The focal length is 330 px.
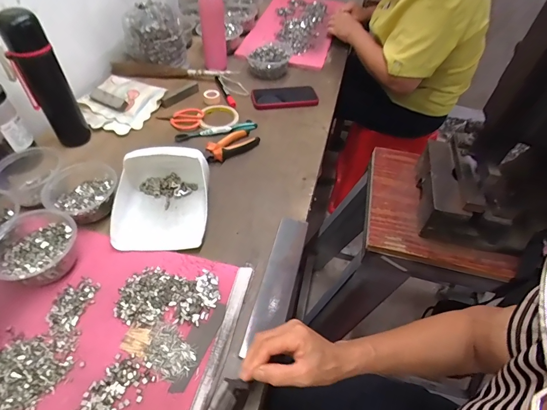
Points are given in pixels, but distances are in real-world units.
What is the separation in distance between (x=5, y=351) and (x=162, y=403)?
8.20 inches

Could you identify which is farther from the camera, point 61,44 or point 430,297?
point 430,297

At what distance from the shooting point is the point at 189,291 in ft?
1.60

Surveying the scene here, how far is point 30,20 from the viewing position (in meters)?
0.55

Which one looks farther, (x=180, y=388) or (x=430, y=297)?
(x=430, y=297)

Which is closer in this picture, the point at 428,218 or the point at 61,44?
the point at 428,218

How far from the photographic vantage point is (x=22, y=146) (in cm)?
62.0

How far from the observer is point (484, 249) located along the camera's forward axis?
616 mm

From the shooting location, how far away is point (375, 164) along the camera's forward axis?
0.76 m

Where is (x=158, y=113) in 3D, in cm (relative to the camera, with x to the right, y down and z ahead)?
(-27.6, -22.0, 80.1)

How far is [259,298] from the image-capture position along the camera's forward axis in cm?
49.3

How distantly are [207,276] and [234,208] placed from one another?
15.2 centimetres

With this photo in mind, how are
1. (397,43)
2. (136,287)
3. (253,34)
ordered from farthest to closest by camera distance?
1. (253,34)
2. (397,43)
3. (136,287)

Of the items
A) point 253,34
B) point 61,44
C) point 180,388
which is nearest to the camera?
point 180,388

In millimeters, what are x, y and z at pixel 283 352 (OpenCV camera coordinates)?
(12, 172, 388)

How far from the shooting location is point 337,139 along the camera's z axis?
1797 mm

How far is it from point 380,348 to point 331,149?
1495 mm

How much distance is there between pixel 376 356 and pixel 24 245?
20.79 inches

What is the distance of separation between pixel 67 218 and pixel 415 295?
1.16m

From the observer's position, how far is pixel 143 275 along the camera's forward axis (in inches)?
19.76

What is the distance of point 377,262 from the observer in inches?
25.85

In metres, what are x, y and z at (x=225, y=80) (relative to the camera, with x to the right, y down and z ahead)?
(-0.129, -0.332, 0.891)

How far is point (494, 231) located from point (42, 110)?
2.835ft
